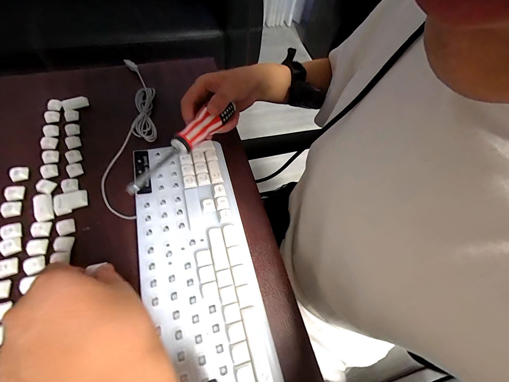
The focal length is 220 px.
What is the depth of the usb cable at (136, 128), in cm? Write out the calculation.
Opposite edges: (137, 66), (111, 212)
True size ≈ 22.7 cm
Size in the image = √((137 − 111)² + (212 − 66)²) = 148 px
Depth = focal length × true size / size in the image = 220 × 22.7 / 148 = 33.7 cm
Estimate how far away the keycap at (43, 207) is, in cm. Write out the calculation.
Opposite edges: (43, 194), (43, 221)
True size ≈ 3.5 cm
Size in the image = 221 − 194 = 27 px
Depth = focal length × true size / size in the image = 220 × 3.5 / 27 = 28.5 cm
